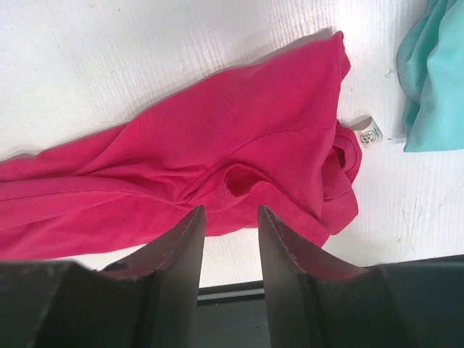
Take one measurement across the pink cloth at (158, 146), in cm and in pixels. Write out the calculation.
Real size: about 33.4 cm
Opposite edges: (41, 152), (354, 138)
Size in the image = sqrt((354 - 41)^2 + (152 - 138)^2) = 313 px
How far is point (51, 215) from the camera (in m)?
0.329
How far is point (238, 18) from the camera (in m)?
0.242
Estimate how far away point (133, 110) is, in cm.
29.0
